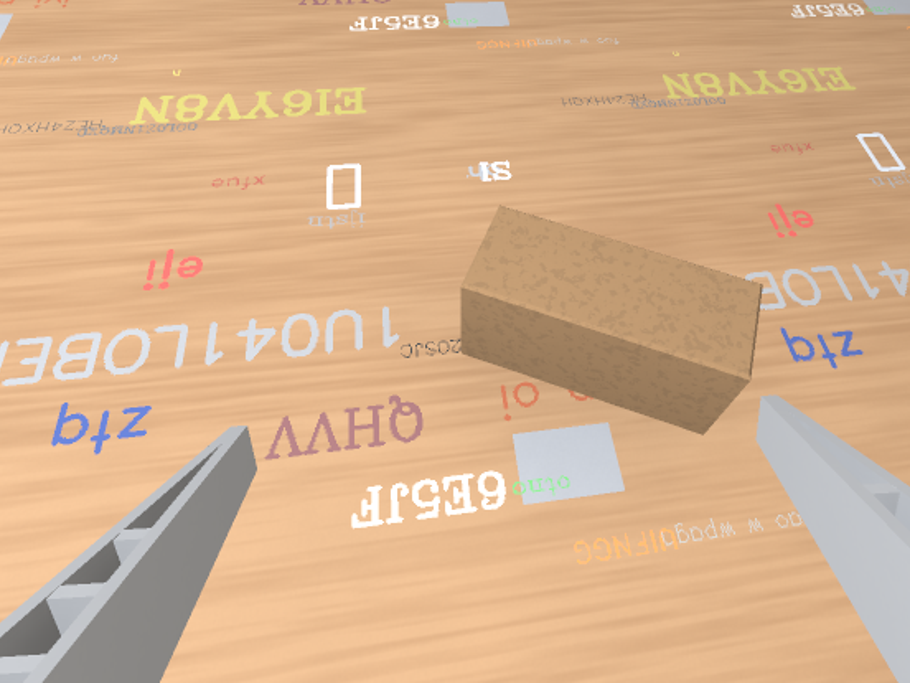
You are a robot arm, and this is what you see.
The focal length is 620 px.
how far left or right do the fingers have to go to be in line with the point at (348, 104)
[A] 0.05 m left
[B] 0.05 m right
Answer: A
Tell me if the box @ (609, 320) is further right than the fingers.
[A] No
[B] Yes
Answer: B
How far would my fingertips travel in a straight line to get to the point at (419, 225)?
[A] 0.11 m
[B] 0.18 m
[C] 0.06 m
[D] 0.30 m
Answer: A
